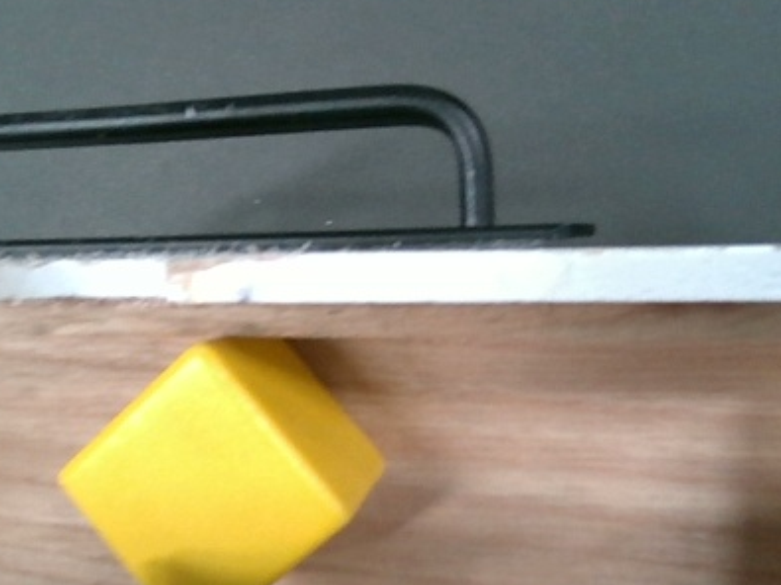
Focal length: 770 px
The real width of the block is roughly 6.3cm.
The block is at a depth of 15.6cm.
